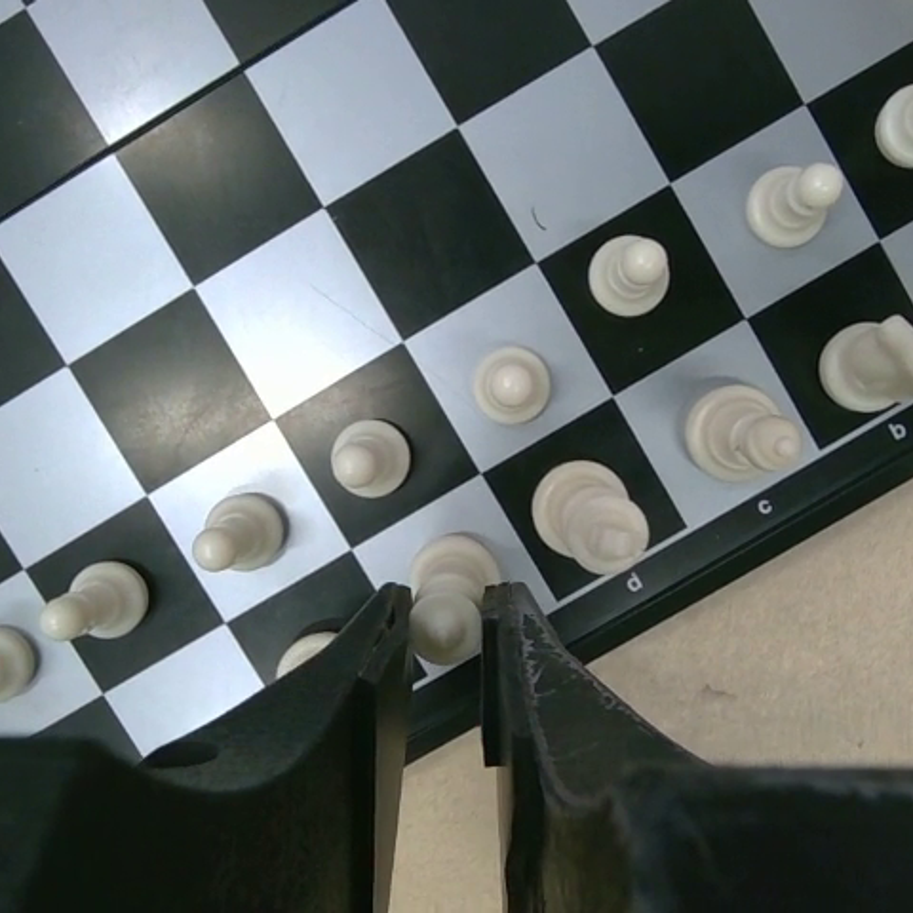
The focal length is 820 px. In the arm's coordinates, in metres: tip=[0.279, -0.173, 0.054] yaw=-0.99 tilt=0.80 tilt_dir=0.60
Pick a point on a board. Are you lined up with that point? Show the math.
Board: pixel (113, 238)
Spot straight below the gripper: (463, 590)
Gap right in the image ≈ -0.074 m
Gap up in the image ≈ 0.070 m
Image right, in the arm's axes = (cos(yaw), sin(yaw)) = (cos(-0.99), sin(-0.99)) = (0.549, -0.836)
Image up, in the arm's axes = (-sin(yaw), cos(yaw)) = (0.836, 0.549)
Move = gap right × image right + gap up × image up = -0.074 × (0.549, -0.836) + 0.070 × (0.836, 0.549) = (0.018, 0.100) m
New position = tip + move = (0.279, -0.173) + (0.018, 0.100) = (0.297, -0.073) m
Distance to move = √(0.018² + 0.100²) = 0.102 m
Lined up (within 0.02 m)? 0.102 ≥ 0.02, so no
